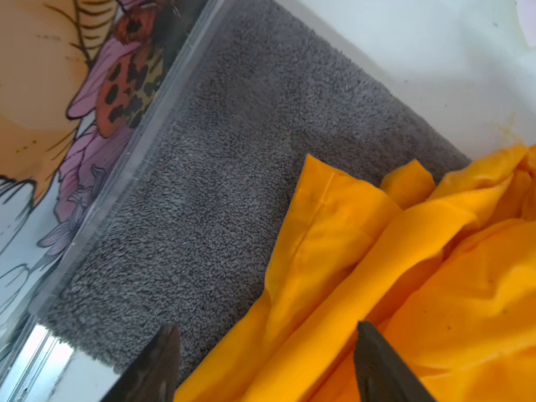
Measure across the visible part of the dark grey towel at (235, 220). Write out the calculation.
Actual size ≈ 20.4 cm
Edge pixels: (117, 372), (358, 66)
Size in the image = √((358 − 117)² + (372 − 66)²) = 390 px
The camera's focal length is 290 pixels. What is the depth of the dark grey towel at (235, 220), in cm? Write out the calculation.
Distance = focal length × actual size / size in the image = 290 × 20.4 / 390 = 15.2 cm
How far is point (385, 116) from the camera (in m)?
0.17
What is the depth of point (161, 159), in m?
0.16
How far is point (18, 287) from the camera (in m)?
0.17
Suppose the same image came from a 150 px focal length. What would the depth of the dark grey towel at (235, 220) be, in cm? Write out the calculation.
Distance = focal length × actual size / size in the image = 150 × 20.4 / 390 = 7.8 cm
